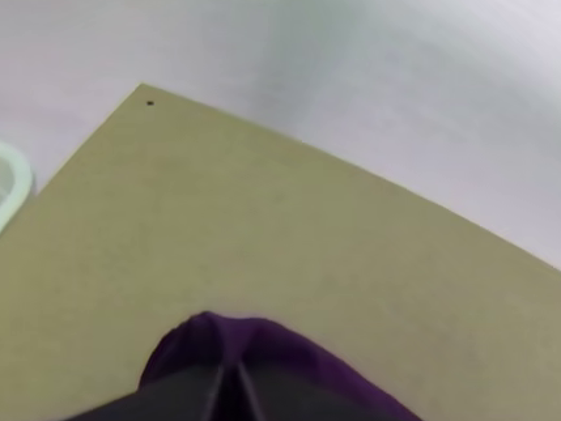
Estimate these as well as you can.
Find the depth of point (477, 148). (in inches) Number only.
18.7
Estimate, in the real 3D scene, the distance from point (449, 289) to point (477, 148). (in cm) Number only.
19.7
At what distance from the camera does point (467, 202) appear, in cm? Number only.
52.5
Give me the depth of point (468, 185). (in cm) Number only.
51.0
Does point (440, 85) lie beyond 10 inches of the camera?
yes
